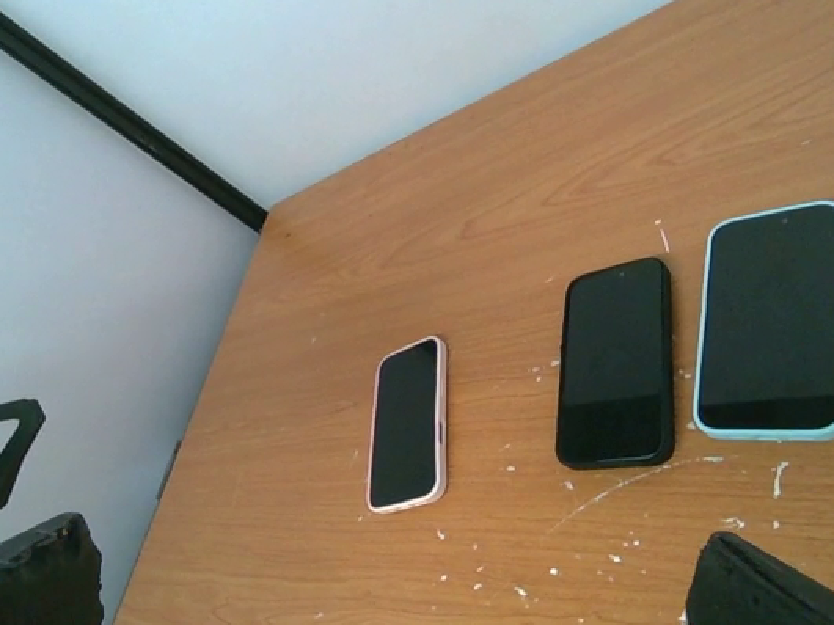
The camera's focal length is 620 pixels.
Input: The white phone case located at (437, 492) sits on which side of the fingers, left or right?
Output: I'd say right.
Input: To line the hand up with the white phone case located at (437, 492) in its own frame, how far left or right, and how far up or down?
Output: To center the white phone case located at (437, 492) on the tool axis, the gripper moves 3.1 cm to the right and 24.6 cm down.
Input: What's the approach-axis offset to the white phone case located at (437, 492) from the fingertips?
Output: The white phone case located at (437, 492) is 29.0 cm ahead.
